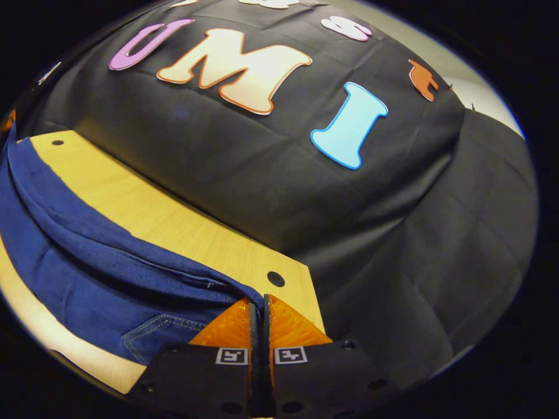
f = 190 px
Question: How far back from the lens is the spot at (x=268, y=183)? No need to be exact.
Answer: 48 centimeters or so.

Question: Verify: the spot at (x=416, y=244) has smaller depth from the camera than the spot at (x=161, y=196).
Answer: no

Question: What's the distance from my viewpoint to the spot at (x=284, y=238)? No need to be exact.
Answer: 57 centimeters or so.

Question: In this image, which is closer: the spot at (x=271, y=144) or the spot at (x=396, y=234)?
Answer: The spot at (x=271, y=144), by the look of it.

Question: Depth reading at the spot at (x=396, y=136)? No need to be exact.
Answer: I'd estimate 48 centimeters.

